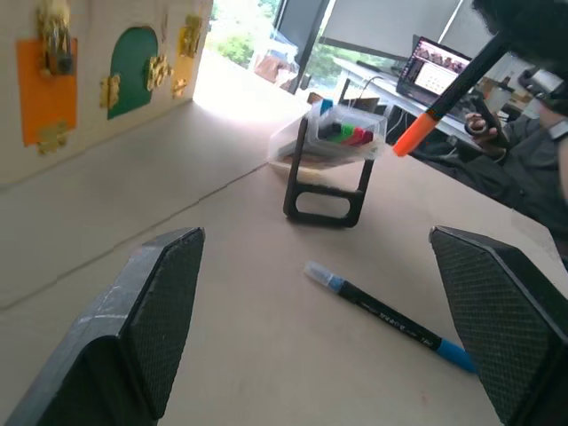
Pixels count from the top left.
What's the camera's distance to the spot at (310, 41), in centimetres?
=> Maybe 121.1 centimetres.
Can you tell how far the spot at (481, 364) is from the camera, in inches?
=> It's roughly 3.0 inches from the lens.
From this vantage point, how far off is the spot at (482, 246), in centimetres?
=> It's 7.8 centimetres away.
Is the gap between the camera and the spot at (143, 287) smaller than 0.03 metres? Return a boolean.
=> false
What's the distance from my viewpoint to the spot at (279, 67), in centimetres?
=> Close to 129.0 centimetres.
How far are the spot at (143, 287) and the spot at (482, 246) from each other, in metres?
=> That's roughly 0.072 metres.
